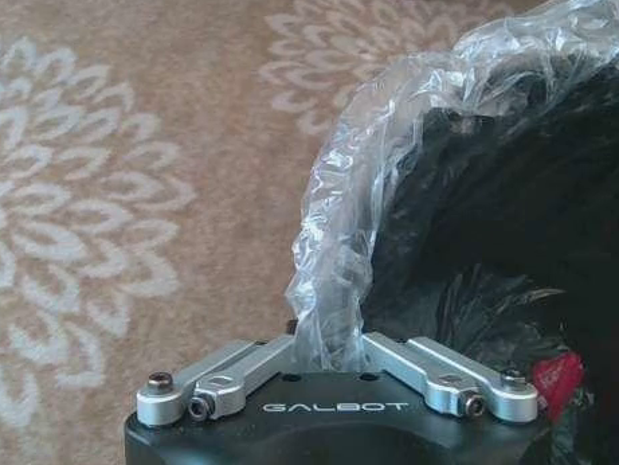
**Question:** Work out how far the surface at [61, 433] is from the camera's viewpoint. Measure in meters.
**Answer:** Around 0.416 meters.

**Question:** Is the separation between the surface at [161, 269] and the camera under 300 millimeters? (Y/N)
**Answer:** N

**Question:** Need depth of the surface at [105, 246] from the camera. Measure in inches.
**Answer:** 19.6 inches or so.

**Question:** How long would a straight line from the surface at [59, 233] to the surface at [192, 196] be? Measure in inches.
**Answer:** About 5.2 inches, straight-line.

